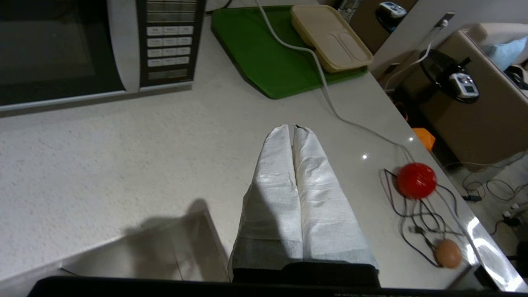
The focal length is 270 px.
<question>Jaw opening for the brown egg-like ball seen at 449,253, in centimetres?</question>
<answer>It's about 5.1 centimetres across.</answer>
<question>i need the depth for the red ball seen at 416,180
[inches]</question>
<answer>21.4 inches, roughly.</answer>
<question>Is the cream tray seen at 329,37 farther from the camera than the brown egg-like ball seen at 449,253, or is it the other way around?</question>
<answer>the cream tray</answer>
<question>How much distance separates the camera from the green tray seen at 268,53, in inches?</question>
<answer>About 25.7 inches from the camera.</answer>
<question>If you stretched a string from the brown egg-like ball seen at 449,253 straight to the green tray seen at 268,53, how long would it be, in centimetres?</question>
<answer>It's about 58.1 centimetres.</answer>
